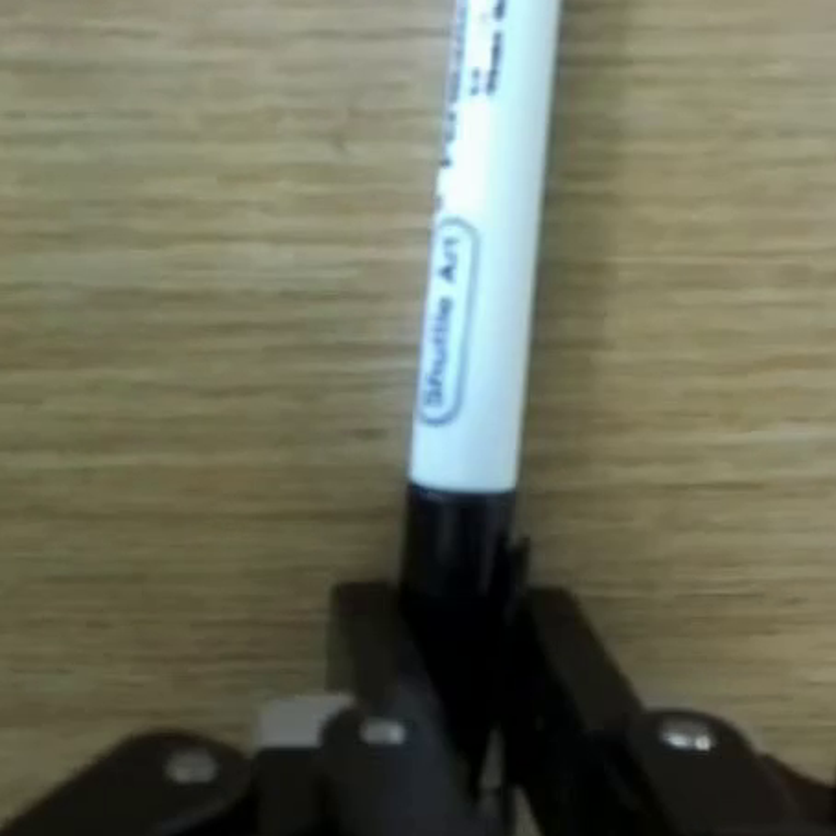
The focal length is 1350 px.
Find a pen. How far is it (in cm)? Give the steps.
Position in the image: (463, 560)
Edge pixels: (433, 226), (537, 234)
Apparent span = √((537 - 433)² + (234 - 226)²) = 104 px
Physical span ≈ 1.1 cm
Distance from the camera = focal length × physical span / apparent span = 1350 × 1.1 / 104 = 14.3 cm
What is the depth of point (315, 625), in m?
0.167
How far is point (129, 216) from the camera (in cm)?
15.5
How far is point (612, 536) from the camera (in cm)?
16.5
